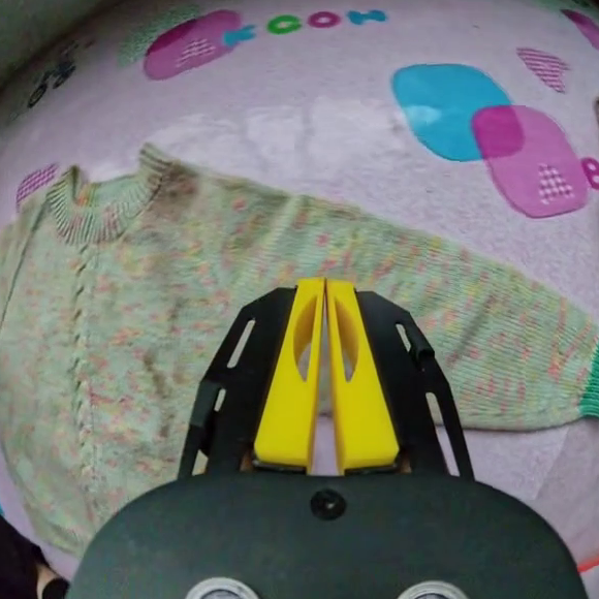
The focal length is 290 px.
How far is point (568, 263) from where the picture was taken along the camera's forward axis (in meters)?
0.174

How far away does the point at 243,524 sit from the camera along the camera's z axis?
0.141 ft

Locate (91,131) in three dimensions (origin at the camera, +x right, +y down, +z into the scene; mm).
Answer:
(-242, -182, 247)

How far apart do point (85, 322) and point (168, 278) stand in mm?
94

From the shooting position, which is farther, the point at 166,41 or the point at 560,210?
the point at 166,41

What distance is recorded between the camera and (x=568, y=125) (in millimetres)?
182

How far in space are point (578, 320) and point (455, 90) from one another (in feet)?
0.769

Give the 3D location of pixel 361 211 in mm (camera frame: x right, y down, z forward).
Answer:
(44, -63, 197)

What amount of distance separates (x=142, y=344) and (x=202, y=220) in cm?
10.5

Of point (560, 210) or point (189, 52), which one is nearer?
point (560, 210)

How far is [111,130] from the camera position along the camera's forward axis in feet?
0.792

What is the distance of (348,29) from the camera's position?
0.719 ft

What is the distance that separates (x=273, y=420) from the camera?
6.6 cm

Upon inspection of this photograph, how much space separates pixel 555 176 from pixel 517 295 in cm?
12.8

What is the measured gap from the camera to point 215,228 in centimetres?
20.8

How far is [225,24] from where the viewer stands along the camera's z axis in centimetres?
24.0

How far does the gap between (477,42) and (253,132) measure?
0.910 ft

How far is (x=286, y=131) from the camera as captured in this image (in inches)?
8.35

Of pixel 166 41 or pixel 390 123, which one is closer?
pixel 390 123

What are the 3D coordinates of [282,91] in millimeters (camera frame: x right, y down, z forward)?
(-19, -184, 218)

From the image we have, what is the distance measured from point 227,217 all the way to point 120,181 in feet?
0.417
